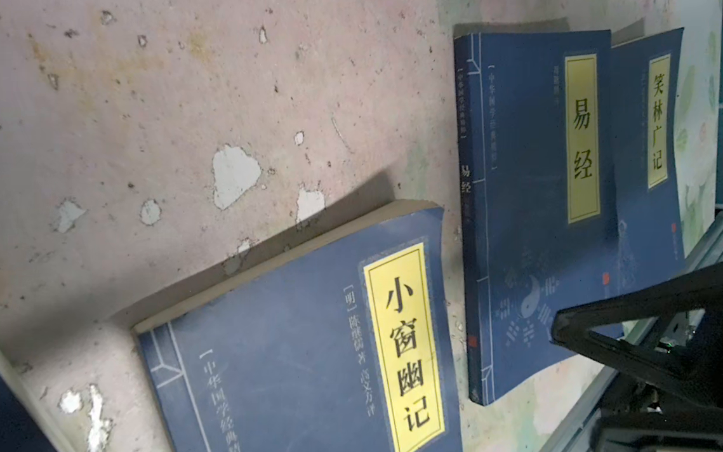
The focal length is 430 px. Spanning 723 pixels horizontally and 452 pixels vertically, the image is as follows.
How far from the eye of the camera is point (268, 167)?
15.2 cm

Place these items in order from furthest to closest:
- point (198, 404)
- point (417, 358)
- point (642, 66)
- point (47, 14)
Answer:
1. point (642, 66)
2. point (417, 358)
3. point (198, 404)
4. point (47, 14)

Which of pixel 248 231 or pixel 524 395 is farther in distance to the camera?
pixel 524 395

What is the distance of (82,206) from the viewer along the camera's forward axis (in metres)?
0.109

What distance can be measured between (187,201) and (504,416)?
9.72 inches

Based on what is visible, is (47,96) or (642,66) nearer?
(47,96)

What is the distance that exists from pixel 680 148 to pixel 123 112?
1.751 feet

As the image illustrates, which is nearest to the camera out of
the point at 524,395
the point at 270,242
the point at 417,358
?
the point at 270,242

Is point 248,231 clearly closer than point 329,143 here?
Yes

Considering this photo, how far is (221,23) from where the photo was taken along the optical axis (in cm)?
13.6

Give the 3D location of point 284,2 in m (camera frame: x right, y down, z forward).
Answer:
(-0.029, -0.074, 0.152)

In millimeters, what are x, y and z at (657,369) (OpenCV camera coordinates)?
(122, 57, 208)

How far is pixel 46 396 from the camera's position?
105mm

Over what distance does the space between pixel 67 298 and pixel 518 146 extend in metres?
0.226

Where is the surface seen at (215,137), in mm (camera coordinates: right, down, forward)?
(-50, -27, 137)

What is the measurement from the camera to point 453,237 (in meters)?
0.238

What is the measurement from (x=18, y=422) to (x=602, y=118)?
0.327 metres

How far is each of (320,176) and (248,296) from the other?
0.055 m

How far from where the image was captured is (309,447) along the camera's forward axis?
0.519 ft

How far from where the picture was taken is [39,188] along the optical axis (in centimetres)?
10.1

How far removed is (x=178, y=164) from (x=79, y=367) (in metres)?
0.064

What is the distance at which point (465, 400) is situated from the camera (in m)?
0.258

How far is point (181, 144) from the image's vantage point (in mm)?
128
